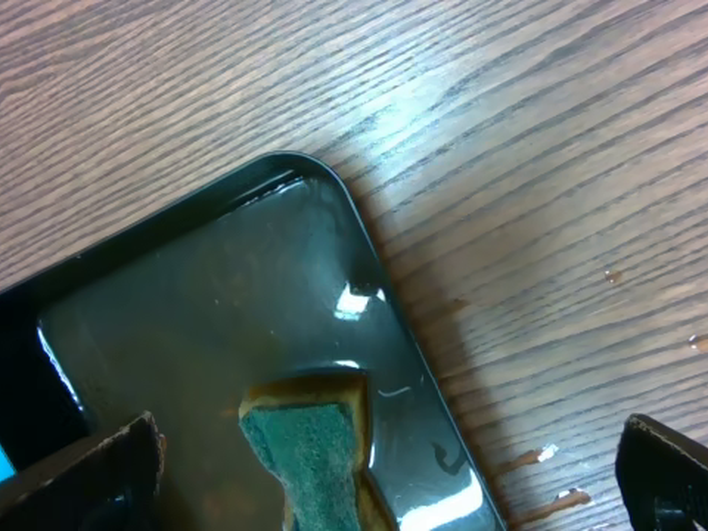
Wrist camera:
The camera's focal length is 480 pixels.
lateral move to align with the tray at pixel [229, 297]:
left: 7.3 centimetres
the sponge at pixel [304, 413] along-axis distance ahead of gripper:
8.1 centimetres
the sponge L/R of the fingertips:
left
